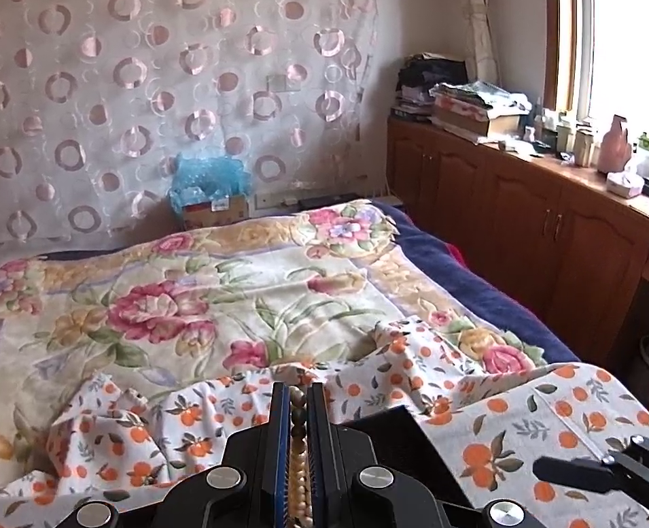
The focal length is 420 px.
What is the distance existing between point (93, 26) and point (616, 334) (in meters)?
2.360

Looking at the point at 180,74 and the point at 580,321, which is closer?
the point at 580,321

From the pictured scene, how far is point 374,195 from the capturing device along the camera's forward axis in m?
2.325

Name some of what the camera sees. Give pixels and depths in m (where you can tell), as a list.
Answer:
- necklace (297, 469)
- box (401, 431): 0.285 m

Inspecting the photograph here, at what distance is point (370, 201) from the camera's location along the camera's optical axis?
4.983 feet

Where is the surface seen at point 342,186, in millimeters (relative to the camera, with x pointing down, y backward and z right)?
(-413, -2216, 96)

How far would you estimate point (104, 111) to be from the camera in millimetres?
1598

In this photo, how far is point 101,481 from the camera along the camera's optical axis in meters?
0.495

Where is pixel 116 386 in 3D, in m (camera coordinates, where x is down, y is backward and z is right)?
(0.234, -0.713, -0.402)

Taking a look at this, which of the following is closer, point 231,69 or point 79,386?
point 79,386

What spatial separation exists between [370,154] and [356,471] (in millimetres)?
2243

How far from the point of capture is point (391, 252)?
1.262 m

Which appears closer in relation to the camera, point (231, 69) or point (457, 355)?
point (457, 355)

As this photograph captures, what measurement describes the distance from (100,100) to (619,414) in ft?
6.548

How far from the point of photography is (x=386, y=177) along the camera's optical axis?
2.323m

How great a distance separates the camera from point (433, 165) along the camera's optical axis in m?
1.948

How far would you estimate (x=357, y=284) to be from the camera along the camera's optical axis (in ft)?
3.609

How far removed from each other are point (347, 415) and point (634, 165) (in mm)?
1341
